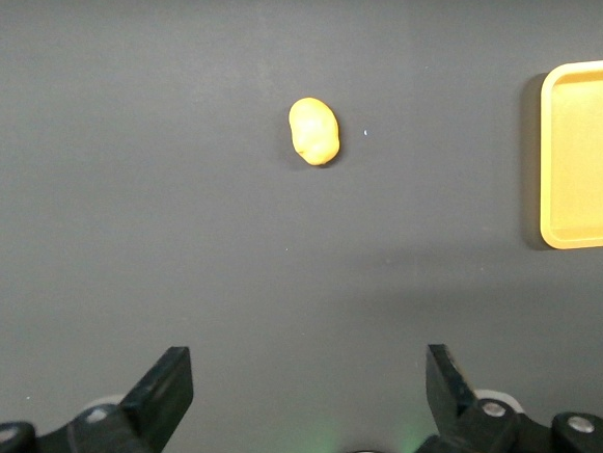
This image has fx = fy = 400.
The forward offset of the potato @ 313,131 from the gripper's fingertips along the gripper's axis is 39.6 cm.
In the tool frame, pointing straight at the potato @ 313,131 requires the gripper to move up.
